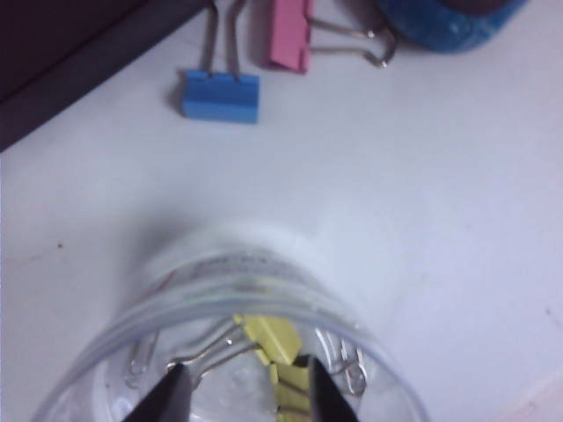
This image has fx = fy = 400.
From the hand camera's perspective, the blue clip located at x=222, y=96 is offset from the gripper centerline by two inches up.
Along where the gripper points, the separation between its tips and the pink clip located at x=291, y=35 is three inches.
The Euclidean distance from the gripper fingertips to the clips is two inches.
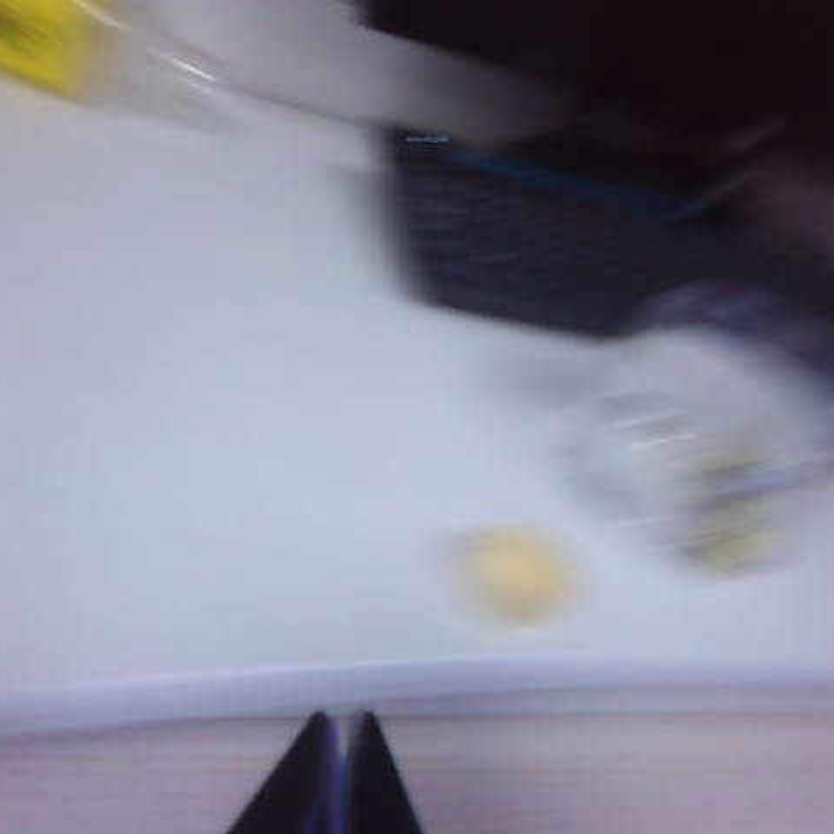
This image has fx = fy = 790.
Along where the gripper points, the separation between its tips and the jar located at x=688, y=456 is ten inches.
The Euclidean distance from the gripper fingertips to the pale round disc located at x=515, y=574 is seven inches.
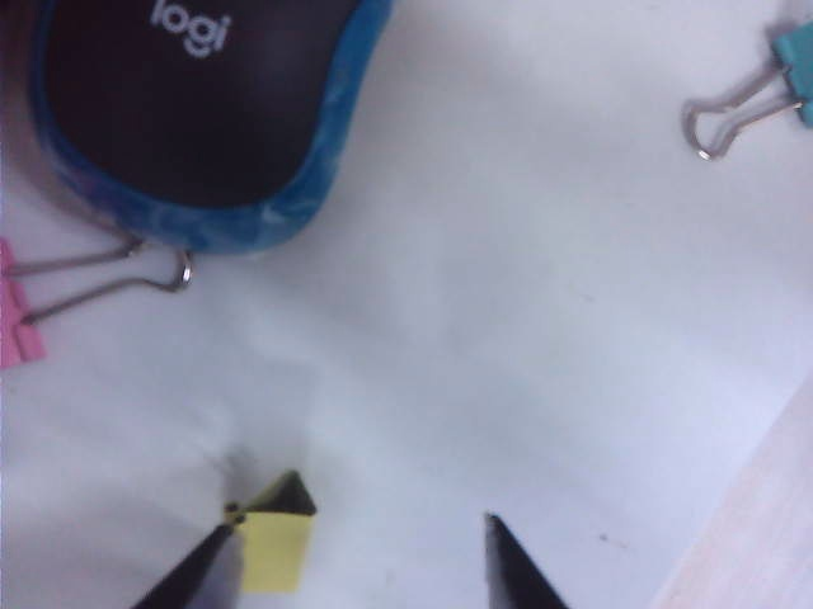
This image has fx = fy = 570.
The Euclidean distance from the gripper fingertips to the yellow clip is one inch.
